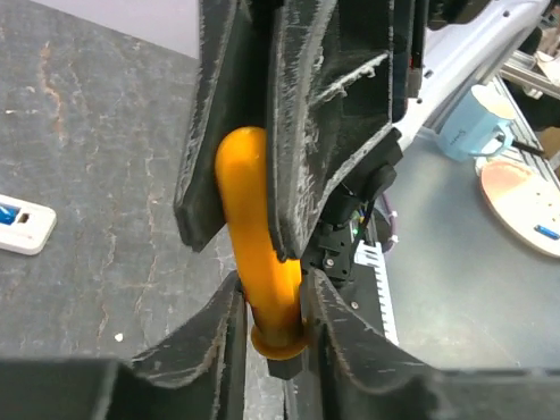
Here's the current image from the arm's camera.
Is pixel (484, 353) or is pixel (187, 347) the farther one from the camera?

Pixel (484, 353).

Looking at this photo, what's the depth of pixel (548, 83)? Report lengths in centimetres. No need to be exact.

121 centimetres.

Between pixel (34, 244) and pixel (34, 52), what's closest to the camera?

Pixel (34, 244).

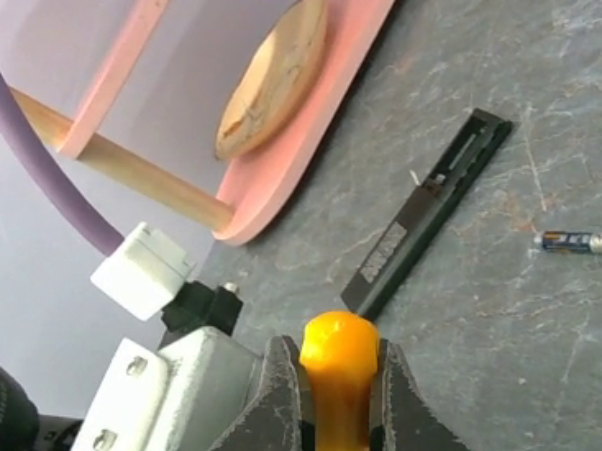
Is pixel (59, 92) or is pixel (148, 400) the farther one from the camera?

Pixel (59, 92).

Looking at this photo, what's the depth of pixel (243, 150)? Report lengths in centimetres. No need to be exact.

66 centimetres.

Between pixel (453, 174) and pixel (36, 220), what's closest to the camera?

Pixel (453, 174).

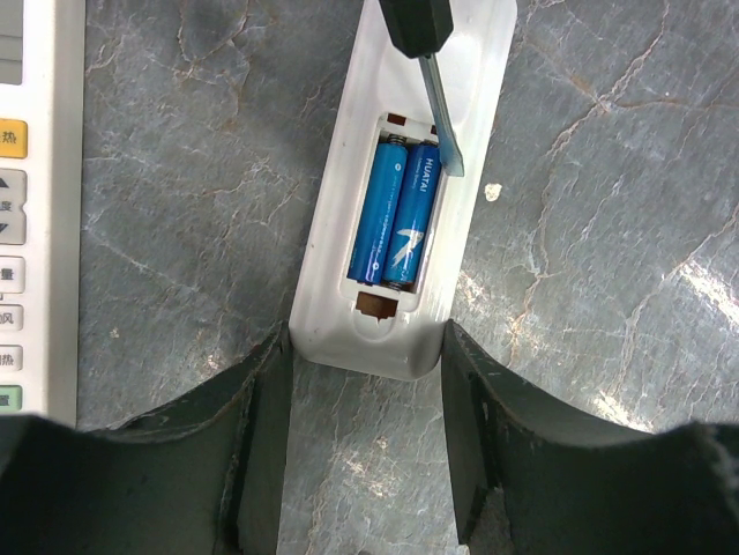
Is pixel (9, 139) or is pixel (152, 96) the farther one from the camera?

Pixel (152, 96).

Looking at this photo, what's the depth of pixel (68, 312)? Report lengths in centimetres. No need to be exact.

13 centimetres.

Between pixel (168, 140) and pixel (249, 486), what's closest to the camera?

Pixel (249, 486).

